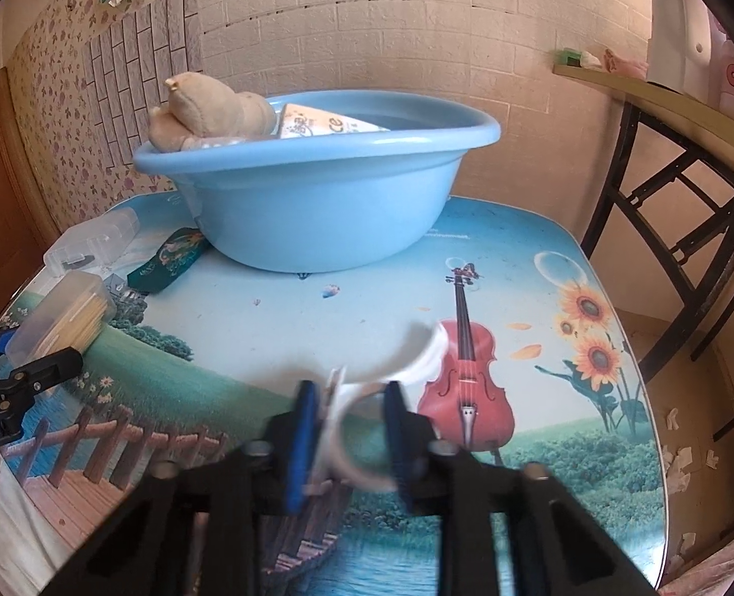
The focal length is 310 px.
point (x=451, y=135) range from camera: 11.6cm
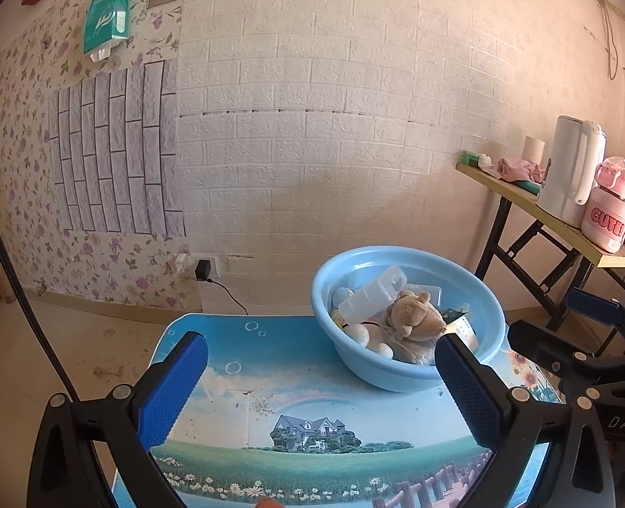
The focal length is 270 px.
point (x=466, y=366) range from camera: 7.8cm
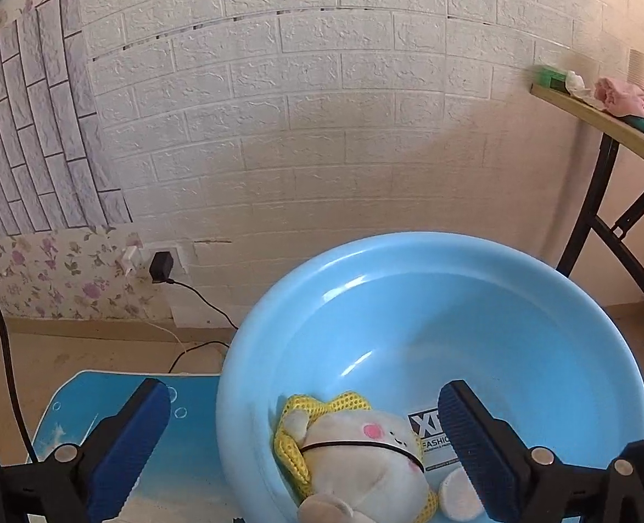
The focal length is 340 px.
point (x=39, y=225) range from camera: 69.3cm
